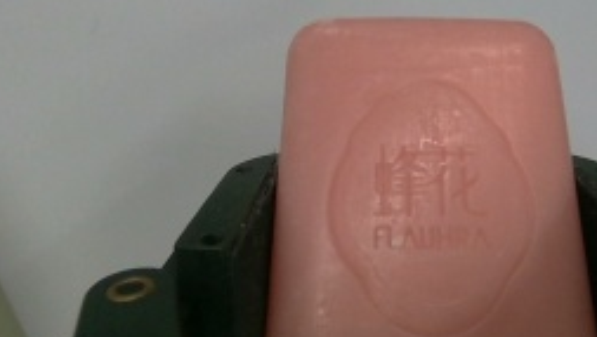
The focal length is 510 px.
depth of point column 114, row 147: 0.188 meters
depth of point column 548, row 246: 0.071 meters
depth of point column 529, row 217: 0.072 meters
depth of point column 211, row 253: 0.067 meters
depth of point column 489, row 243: 0.071 meters
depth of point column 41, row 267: 0.172 meters
